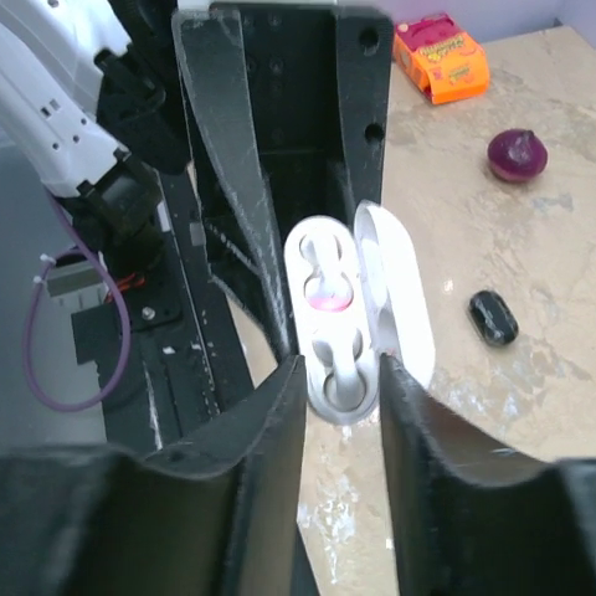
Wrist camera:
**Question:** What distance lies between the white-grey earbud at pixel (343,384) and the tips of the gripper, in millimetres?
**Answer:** 7 mm.

